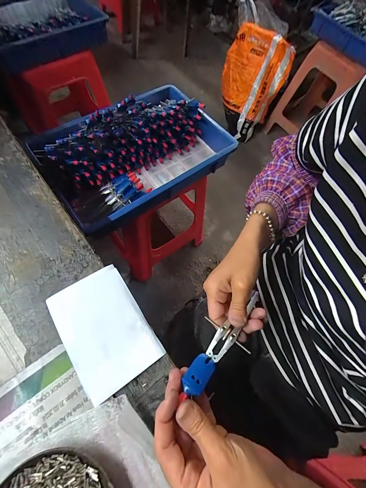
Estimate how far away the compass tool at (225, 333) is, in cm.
25.6
